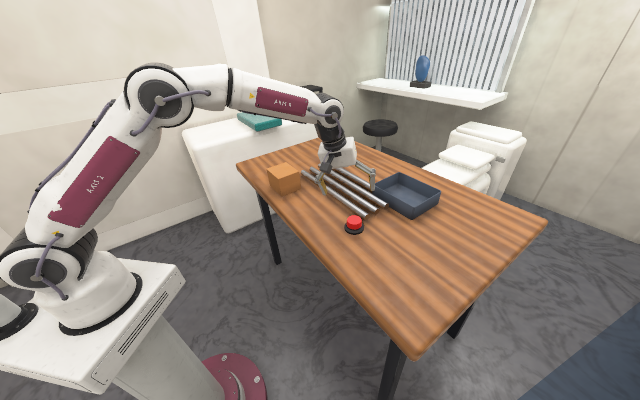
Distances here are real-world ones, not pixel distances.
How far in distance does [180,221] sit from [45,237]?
199.3cm

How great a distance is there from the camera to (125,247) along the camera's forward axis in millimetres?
2021

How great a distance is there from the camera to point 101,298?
51.5 centimetres

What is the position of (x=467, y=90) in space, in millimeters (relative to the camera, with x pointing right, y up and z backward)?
(1303, 967, -2097)

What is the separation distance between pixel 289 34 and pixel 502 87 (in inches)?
72.77

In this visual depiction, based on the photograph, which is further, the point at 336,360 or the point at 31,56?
the point at 31,56

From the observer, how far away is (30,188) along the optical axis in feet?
5.134

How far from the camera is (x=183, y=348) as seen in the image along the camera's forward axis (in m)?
0.762

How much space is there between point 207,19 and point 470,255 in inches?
84.85

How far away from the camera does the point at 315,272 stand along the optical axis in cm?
168.2

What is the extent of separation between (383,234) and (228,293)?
4.115 feet

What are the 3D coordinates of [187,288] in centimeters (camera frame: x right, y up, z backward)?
(-91.7, -61.2, -164.3)

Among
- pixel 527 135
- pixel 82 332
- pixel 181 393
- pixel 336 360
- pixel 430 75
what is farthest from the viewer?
pixel 430 75

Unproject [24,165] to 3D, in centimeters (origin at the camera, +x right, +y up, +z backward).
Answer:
(-187.1, 21.8, -150.3)

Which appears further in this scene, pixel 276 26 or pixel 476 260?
pixel 276 26

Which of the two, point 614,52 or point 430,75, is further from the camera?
point 430,75

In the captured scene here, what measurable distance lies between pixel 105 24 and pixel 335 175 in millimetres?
1700

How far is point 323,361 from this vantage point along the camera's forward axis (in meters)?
1.225

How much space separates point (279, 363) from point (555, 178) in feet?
8.121

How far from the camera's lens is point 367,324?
1.363 meters

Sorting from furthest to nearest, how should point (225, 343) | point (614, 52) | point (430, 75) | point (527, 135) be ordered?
point (430, 75) → point (527, 135) → point (614, 52) → point (225, 343)

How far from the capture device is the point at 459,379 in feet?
3.694

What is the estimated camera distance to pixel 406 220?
0.844 meters
